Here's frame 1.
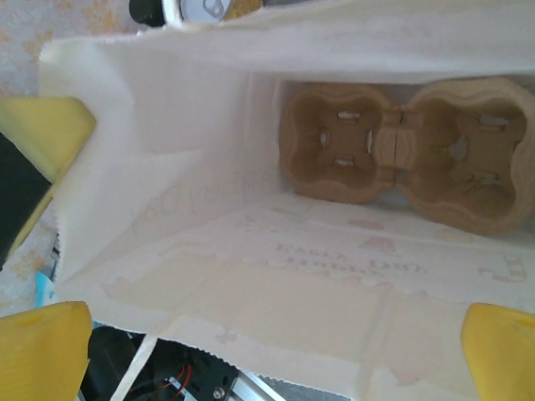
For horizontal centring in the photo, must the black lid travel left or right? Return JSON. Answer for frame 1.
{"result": "right"}

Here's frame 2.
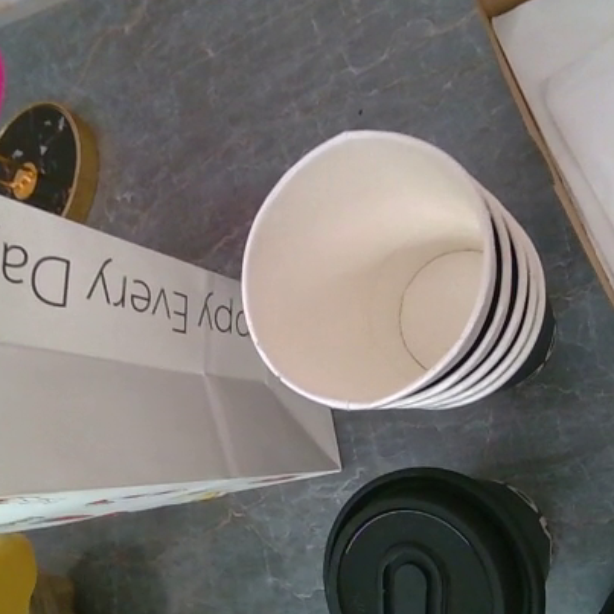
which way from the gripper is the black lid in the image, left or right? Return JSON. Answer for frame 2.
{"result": "right"}

